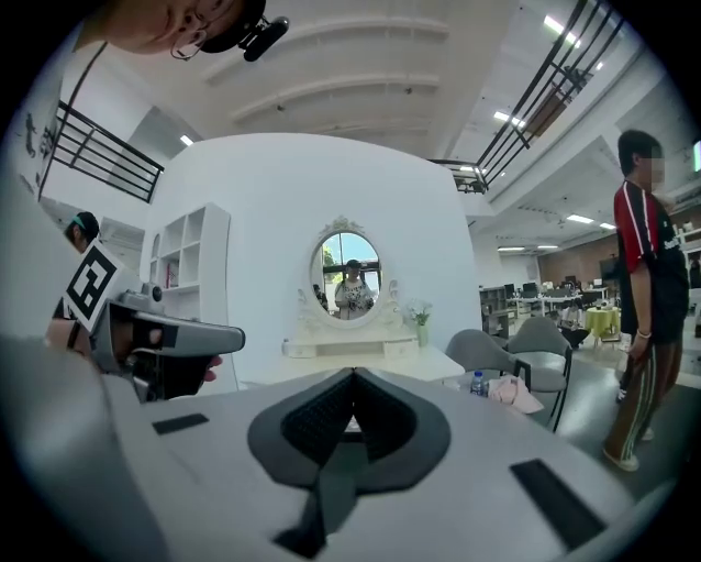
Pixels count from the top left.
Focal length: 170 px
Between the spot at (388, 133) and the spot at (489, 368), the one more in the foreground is the spot at (489, 368).
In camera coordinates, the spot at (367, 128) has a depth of 3515 millimeters.
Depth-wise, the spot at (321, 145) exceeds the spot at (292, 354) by 287 millimeters.
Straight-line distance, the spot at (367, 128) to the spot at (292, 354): 5288 millimeters.
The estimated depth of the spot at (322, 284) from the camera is 1051 millimeters.
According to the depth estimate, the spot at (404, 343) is 769 millimeters from the camera.
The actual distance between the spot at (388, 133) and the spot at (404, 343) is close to 5350 millimeters.
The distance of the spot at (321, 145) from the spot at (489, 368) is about 2071 millimeters.
